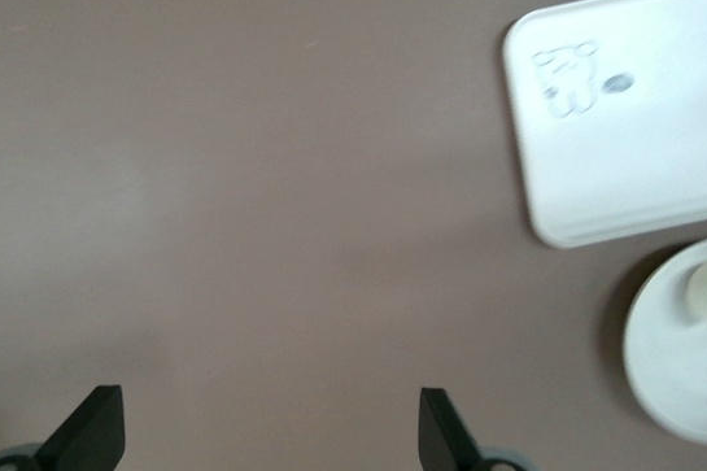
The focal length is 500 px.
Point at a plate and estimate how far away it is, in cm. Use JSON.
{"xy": [668, 365], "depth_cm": 48.8}
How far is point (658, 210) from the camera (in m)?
0.480
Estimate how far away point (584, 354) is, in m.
0.496
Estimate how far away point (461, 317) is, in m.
0.493
